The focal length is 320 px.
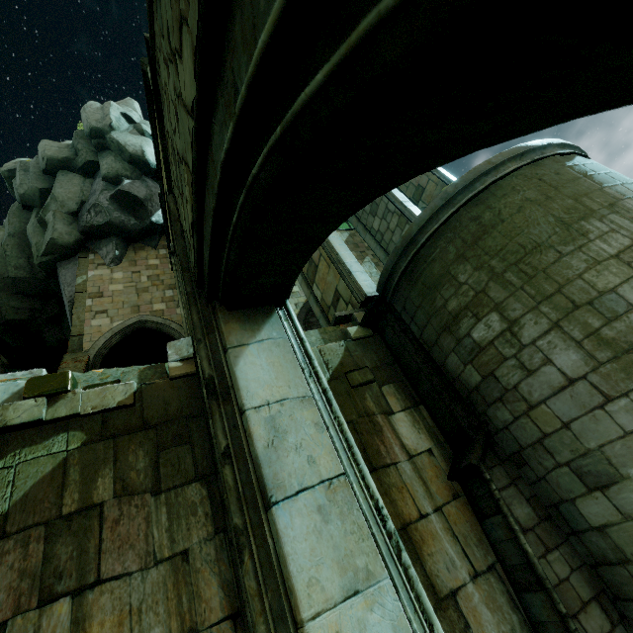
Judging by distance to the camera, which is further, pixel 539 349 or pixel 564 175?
pixel 564 175

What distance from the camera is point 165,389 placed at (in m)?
5.76

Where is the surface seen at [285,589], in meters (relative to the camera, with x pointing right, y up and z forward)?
(-0.15, -1.30, 1.50)

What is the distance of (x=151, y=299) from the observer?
549 inches

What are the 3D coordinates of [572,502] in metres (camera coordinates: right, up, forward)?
(3.62, -2.64, 4.48)

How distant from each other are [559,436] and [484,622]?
2765 millimetres

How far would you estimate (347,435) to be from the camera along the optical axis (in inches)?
85.7

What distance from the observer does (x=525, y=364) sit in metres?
4.90

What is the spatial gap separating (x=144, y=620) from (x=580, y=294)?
712cm

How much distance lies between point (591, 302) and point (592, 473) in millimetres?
2316

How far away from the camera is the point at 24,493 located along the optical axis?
14.3 feet

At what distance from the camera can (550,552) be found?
448cm

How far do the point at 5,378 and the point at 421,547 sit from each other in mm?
7794

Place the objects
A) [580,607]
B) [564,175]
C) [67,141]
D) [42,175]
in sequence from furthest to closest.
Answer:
[67,141] > [42,175] > [564,175] > [580,607]

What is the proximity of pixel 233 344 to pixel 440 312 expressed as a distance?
4.93 meters

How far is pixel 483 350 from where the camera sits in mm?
5477

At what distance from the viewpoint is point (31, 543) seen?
404 cm

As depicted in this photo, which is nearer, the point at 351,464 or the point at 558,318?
the point at 351,464

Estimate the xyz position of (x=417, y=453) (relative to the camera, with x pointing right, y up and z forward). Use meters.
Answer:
(1.88, -2.53, 5.86)

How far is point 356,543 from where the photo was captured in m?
1.64

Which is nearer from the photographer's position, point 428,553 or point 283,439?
point 283,439

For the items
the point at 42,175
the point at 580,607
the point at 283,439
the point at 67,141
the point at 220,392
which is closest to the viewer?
the point at 283,439

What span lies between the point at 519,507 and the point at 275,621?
4922mm
